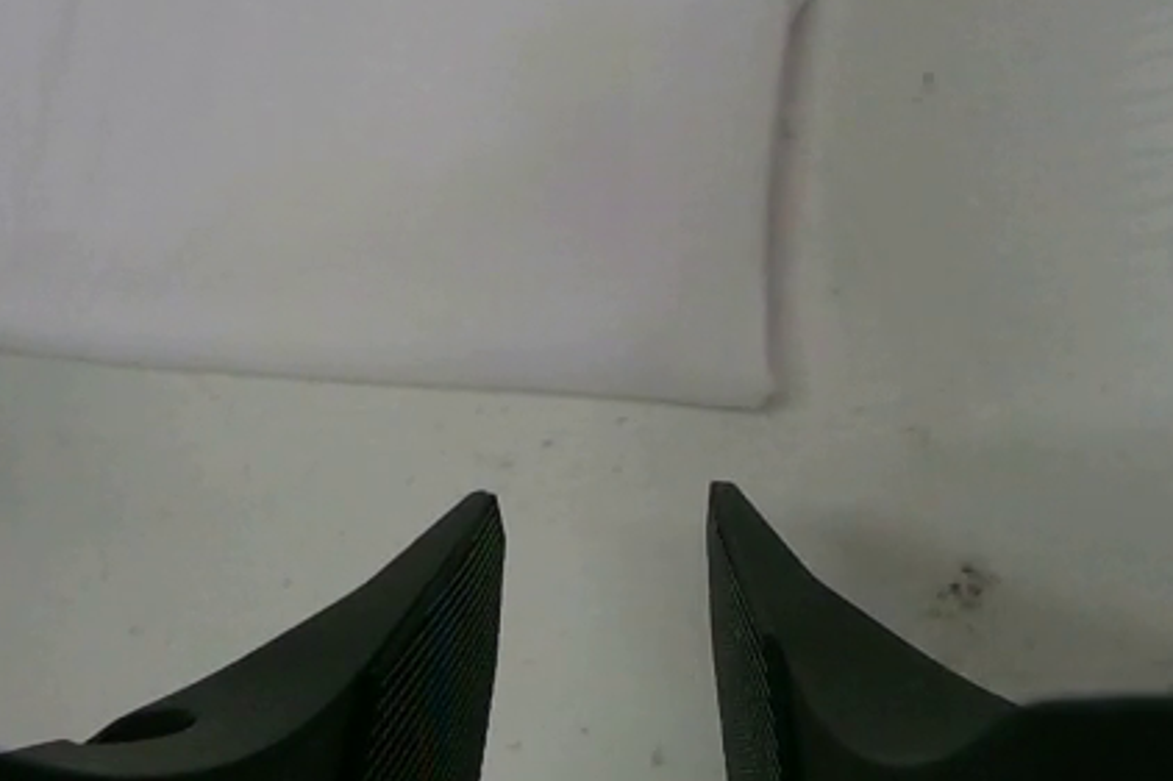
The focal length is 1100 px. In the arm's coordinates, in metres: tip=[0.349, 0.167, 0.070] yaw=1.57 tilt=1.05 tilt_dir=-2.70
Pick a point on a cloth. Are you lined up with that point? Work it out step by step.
Cloth: at (346, 43)
Where the gripper would land if lowered vertically: (782, 487)
Gap right in the image ≈ -0.107 m
Gap up in the image ≈ 0.098 m
Image right, in the arm's axes = (cos(yaw), sin(yaw)) = (cos(1.57), sin(1.57)) = (0.001, 1.000)
Image up, in the arm's axes = (-sin(yaw), cos(yaw)) = (-1.000, 0.001)
Move = gap right × image right + gap up × image up = -0.107 × (0.001, 1.000) + 0.098 × (-1.000, 0.001) = (-0.098, -0.107) m
Target = tip + move = (0.349, 0.167) + (-0.098, -0.107) = (0.251, 0.060) m
Length of the move = √((-0.098)² + (-0.107)²) = 0.145 m
Lined up (within 0.02 m)? 0.145 ≥ 0.02, so no
